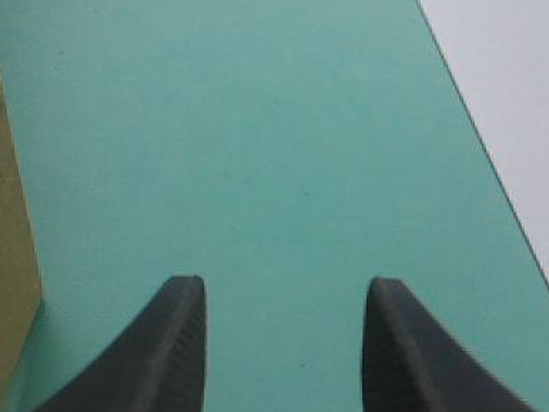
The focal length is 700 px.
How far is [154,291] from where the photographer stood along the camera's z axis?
43.0cm

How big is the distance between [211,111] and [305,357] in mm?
201

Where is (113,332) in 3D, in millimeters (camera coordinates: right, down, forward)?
(-92, 72, 412)

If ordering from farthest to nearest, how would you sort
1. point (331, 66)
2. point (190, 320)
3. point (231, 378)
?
point (331, 66)
point (231, 378)
point (190, 320)

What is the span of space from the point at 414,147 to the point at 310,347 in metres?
0.18

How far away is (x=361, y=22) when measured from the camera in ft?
1.99

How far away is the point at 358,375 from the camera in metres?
0.41

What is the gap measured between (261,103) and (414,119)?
11.8cm

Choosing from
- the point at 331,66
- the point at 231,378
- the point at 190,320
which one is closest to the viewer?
the point at 190,320

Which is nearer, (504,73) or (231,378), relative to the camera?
(231,378)

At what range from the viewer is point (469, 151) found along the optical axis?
52.4 cm

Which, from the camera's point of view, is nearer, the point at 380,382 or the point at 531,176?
the point at 380,382

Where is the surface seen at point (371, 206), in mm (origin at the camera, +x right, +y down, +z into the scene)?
(67, 0, 485)

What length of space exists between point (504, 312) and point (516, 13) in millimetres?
317

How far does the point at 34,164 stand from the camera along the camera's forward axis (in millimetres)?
478

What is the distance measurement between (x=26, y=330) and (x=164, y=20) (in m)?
0.29

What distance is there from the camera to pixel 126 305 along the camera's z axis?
1.386ft

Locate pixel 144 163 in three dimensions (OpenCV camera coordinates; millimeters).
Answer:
(-90, -30, 488)

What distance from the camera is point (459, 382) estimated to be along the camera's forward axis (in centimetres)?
8.8

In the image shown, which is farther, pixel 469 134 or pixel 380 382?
pixel 469 134

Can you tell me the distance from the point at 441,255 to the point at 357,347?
89 mm

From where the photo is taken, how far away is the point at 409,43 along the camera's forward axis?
1.949 ft

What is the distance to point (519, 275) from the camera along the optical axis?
1.511ft
